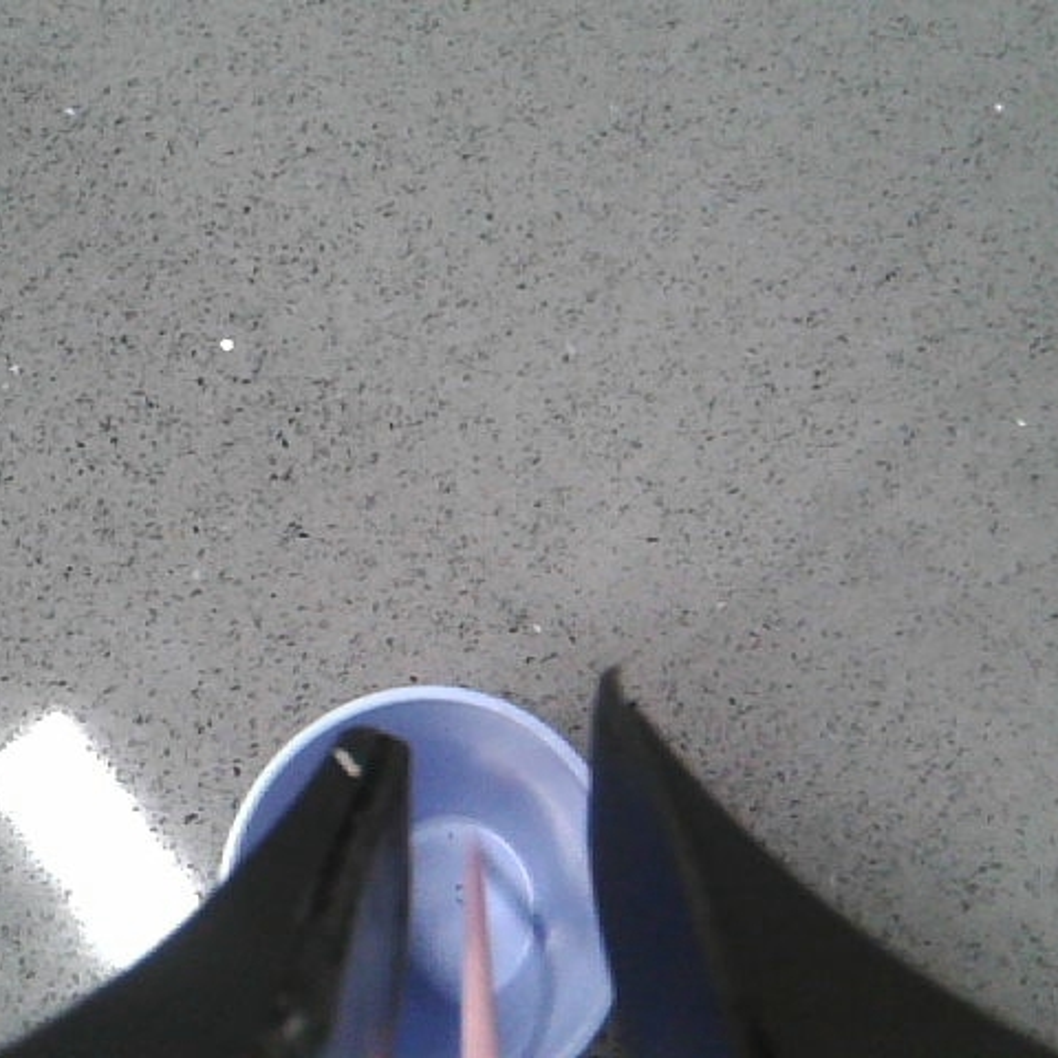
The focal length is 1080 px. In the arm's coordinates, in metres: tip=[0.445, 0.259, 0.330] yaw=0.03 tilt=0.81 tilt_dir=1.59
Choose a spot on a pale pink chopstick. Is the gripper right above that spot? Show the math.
Pale pink chopstick: at (477, 992)
Going straight down, the gripper lands at: (494, 926)
Gap right in the picture ≈ -0.004 m
Gap up in the picture ≈ -0.016 m
Picture right, in the arm's axes = (cos(yaw), sin(yaw)) = (cos(0.03), sin(0.03)) = (1.000, 0.030)
Picture up, in the arm's axes = (-sin(yaw), cos(yaw)) = (-0.030, 1.000)
Move = gap right * picture right + gap up * picture up = -0.004 * (1.000, 0.030) + (-0.016) * (-0.030, 1.000) = (-0.004, -0.016) m
Goal = tip + move = (0.445, 0.259) + (-0.004, -0.016) = (0.441, 0.243) m
Length of the move = sqrt((-0.004)^2 + (-0.016)^2) = 0.016 m
Lined up (within 0.02 m)? 0.016 < 0.02, so yes
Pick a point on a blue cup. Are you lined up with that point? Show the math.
Blue cup: at (497, 781)
Going straight down, the gripper lands at: (494, 926)
Gap right in the picture ≈ 0.001 m
Gap up in the picture ≈ 0.029 m
Picture right, in the arm's axes = (cos(yaw), sin(yaw)) = (cos(0.03), sin(0.03)) = (1.000, 0.030)
Picture up, in the arm's axes = (-sin(yaw), cos(yaw)) = (-0.030, 1.000)
Move = gap right * picture right + gap up * picture up = 0.001 * (1.000, 0.030) + 0.029 * (-0.030, 1.000) = (0.000, 0.029) m
Goal = tip + move = (0.445, 0.259) + (0.000, 0.029) = (0.445, 0.288) m
Length of the move = sqrt(0.000^2 + 0.029^2) = 0.029 m
Lined up (within 0.02 m)? 0.029 >= 0.02, so no
